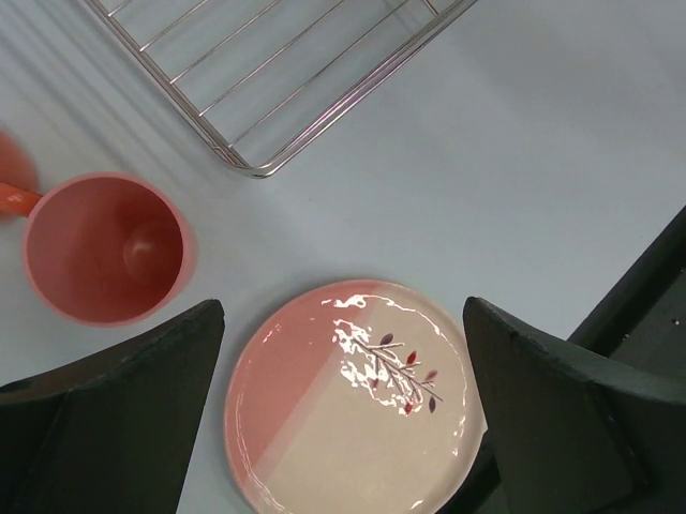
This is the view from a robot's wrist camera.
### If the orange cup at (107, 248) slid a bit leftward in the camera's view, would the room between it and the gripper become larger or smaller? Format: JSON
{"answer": "larger"}

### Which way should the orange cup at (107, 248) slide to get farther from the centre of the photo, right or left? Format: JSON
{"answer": "left"}

